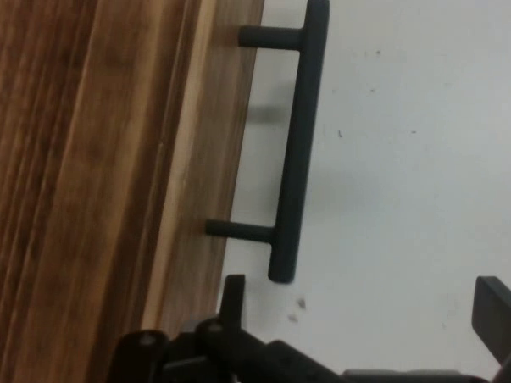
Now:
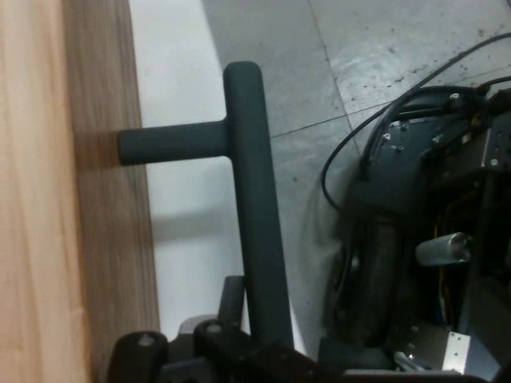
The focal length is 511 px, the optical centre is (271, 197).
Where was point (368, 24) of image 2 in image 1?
out of view
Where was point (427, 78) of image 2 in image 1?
out of view
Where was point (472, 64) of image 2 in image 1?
out of view
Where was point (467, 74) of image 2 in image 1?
out of view
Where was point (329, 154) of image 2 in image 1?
out of view
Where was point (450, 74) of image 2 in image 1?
out of view
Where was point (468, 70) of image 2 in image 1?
out of view
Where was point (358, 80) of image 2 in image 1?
out of view
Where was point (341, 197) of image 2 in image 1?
out of view
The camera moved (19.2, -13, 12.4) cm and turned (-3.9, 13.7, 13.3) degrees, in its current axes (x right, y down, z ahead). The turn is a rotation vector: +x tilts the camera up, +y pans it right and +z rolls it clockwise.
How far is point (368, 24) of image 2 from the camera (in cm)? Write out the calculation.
In image 1: out of view, so can't triangulate
Depth by eye ≈ 88.6 cm
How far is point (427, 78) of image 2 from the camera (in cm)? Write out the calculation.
In image 1: out of view, so can't triangulate
Depth by eye ≈ 88.2 cm
